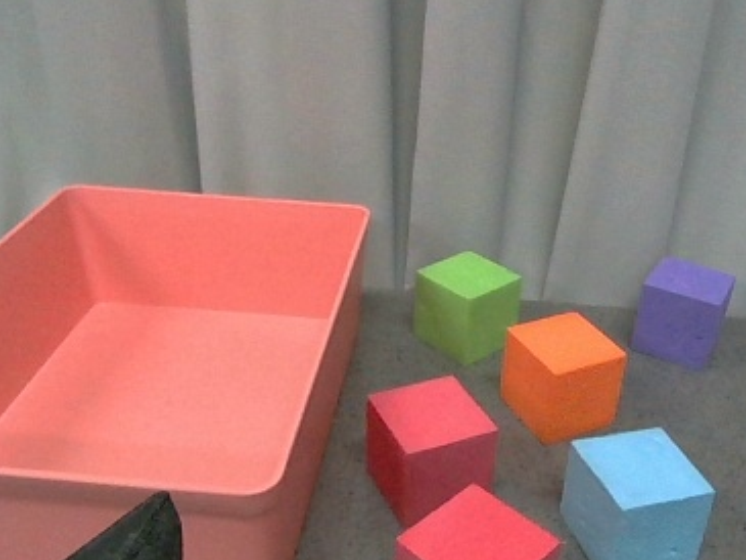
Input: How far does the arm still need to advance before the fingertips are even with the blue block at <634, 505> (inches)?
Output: 10.1 inches from the fingertips.
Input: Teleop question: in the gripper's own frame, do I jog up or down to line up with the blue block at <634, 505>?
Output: You'd move down.
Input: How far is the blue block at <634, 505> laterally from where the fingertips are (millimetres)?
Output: It's 92 millimetres right.
